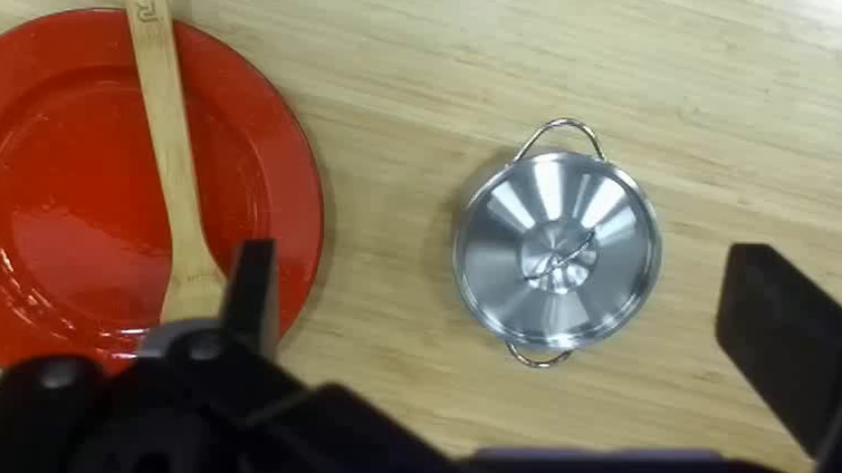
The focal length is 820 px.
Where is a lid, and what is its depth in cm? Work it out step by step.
Location: (507, 285)
Endpoints: (474, 317), (635, 181)
Size in the image = √((635 − 474)² + (317 − 181)²) = 211 px
Real size ≈ 12.2 cm
Distance from the camera = focal length × real size ÷ size in the image = 820 × 12.2 ÷ 211 = 47.4 cm
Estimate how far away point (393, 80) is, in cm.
51.1
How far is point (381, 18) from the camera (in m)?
0.502
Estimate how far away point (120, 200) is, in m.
0.527
